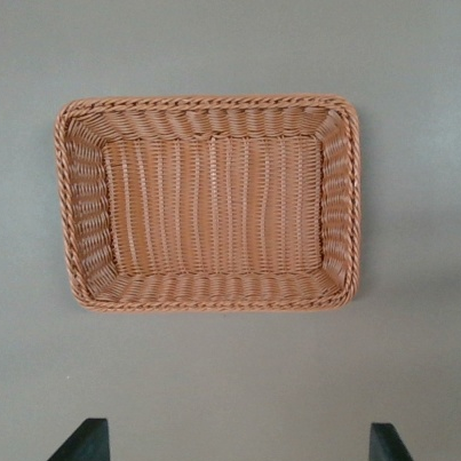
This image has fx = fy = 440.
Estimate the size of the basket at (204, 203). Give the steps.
Physical size ≈ 34.3 cm
Opposite edges: (60, 205), (358, 201)
Apparent size = √((358 − 60)² + (205 − 201)²) = 298 px
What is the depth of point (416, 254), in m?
0.579
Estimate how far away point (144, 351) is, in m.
0.605
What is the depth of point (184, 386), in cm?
61.4
